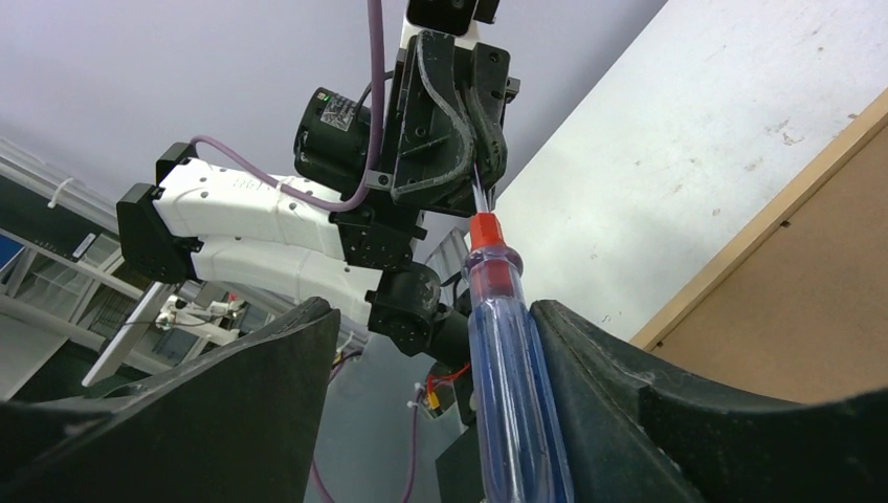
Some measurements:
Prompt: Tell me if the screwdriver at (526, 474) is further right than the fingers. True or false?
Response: true

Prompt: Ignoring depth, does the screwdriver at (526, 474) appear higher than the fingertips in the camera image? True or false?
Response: false

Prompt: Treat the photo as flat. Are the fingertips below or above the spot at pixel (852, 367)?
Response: above

